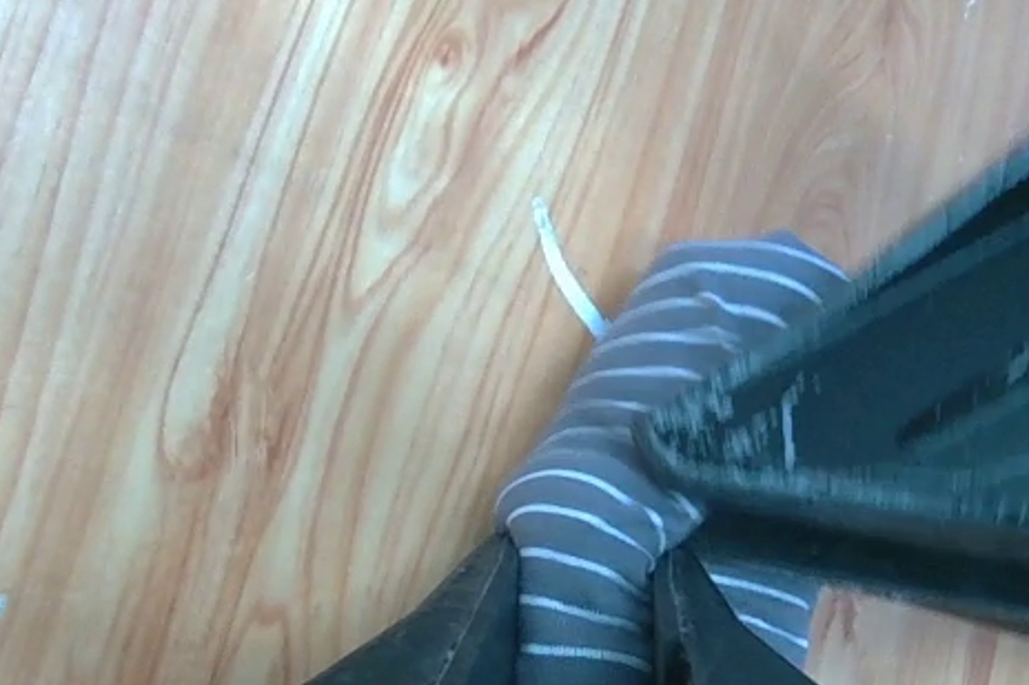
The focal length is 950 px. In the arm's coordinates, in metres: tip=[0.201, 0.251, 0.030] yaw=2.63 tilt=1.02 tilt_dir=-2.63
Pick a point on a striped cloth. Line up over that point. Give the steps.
Striped cloth: pixel (593, 522)
Spot straight below the gripper: (515, 549)
Offset right in the image ≈ -0.009 m (measured parallel to the ground, though from here the point appears right of the landing spot)
Offset up in the image ≈ 0.009 m
Image right, in the arm's axes = (cos(yaw), sin(yaw)) = (cos(2.63), sin(2.63)) = (-0.872, 0.490)
Image up, in the arm's axes = (-sin(yaw), cos(yaw)) = (-0.490, -0.872)
Move = offset right × image right + offset up × image up = -0.009 × (-0.872, 0.490) + 0.009 × (-0.490, -0.872) = (0.003, -0.012) m
Goal = tip + move = (0.201, 0.251) + (0.003, -0.012) = (0.204, 0.239) m
Length of the move = √(0.003² + (-0.012)²) = 0.012 m
Lined up already (within 0.02 m)? 0.012 < 0.02, so yes
